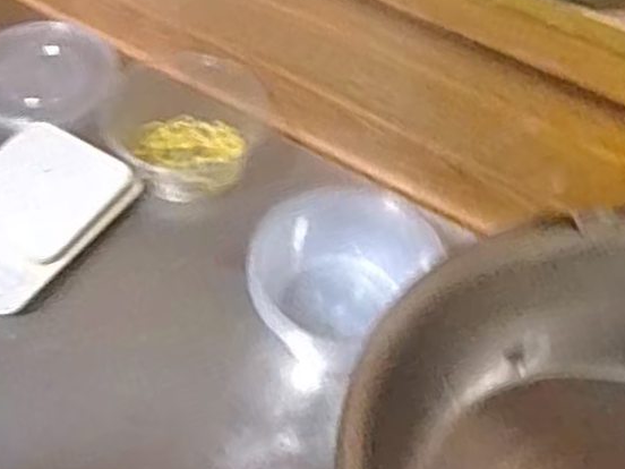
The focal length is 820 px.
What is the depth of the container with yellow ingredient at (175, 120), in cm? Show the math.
Edge pixels: (103, 127), (265, 126)
Physical size ≈ 17.3 cm
Apparent size = √((265 - 103)² + (127 - 126)²) = 162 px
Depth = focal length × physical size / apparent size = 820 × 17.3 / 162 = 87.6 cm
